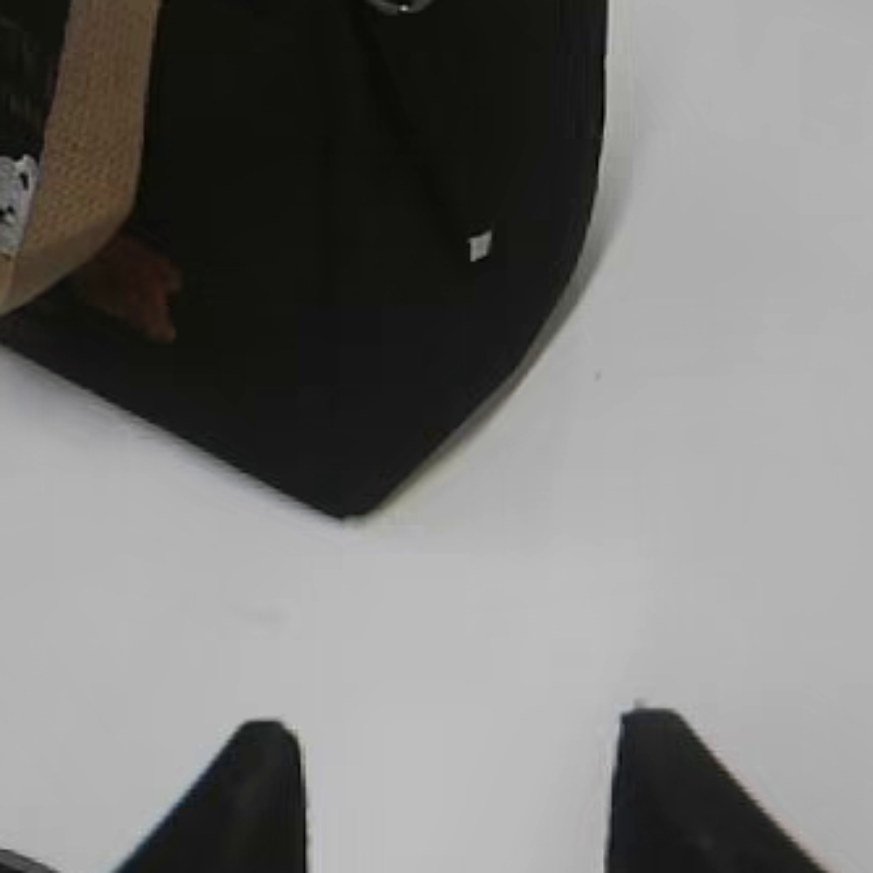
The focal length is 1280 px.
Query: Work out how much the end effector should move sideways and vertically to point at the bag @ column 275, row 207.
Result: Move 4.4 cm to the left and 1.7 cm up to align with the bag @ column 275, row 207.
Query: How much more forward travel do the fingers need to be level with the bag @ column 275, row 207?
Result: Around 24.1 cm forward.
